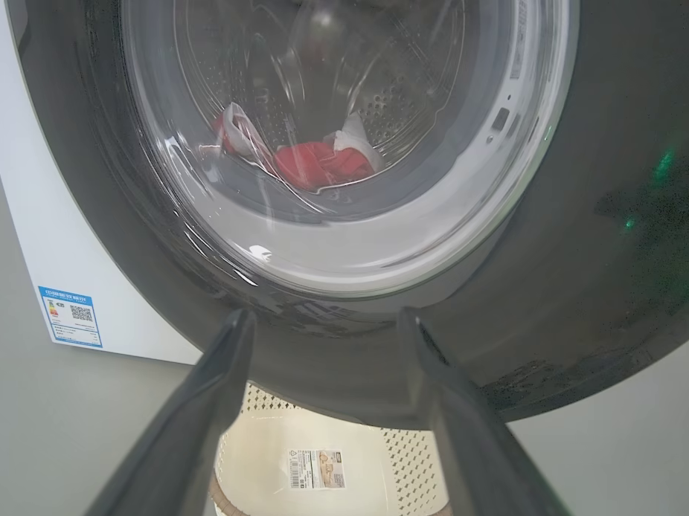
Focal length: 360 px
The actual length of the paper label at (317, 473) is close to 3.1 in.
